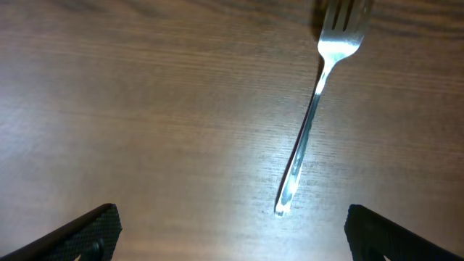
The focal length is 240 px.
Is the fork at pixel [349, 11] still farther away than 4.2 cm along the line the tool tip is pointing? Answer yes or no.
Yes
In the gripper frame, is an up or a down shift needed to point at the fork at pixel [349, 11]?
Up
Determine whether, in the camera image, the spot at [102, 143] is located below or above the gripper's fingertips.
Above
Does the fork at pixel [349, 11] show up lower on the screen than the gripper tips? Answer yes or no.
No
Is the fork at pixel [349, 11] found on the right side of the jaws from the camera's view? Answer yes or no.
Yes
